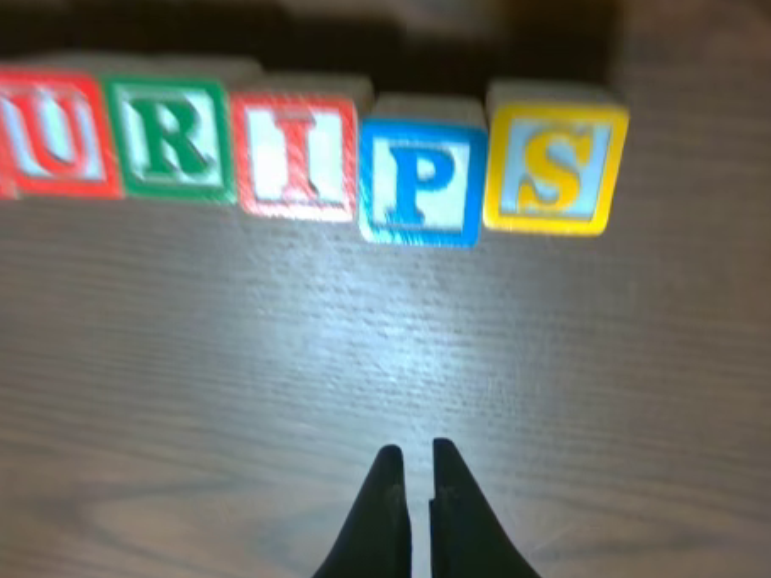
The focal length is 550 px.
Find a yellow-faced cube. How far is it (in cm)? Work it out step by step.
Position in the image: (560, 127)
Opposite edges: (490, 155), (619, 162)
Span in pixels = sqrt((619 - 490)**2 + (162 - 155)**2) = 129 px
Physical span ~ 2.9 cm
Distance = focal length * physical span / span in pixels = 550 * 2.9 / 129 = 12.4 cm
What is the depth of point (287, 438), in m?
0.218
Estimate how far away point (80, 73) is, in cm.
12.7
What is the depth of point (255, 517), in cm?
24.4
